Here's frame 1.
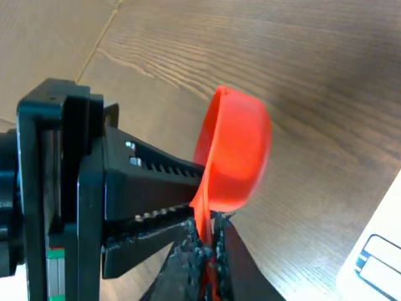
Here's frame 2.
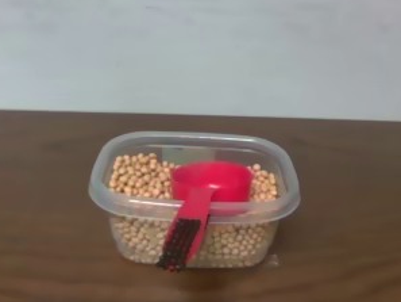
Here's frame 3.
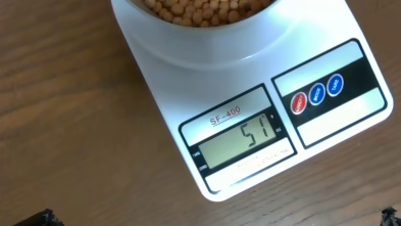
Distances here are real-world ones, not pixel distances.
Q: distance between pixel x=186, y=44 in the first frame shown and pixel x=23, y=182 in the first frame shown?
448 mm.
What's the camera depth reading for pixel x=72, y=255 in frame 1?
106 mm.
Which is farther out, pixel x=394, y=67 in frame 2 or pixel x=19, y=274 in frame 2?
Pixel x=394, y=67 in frame 2.
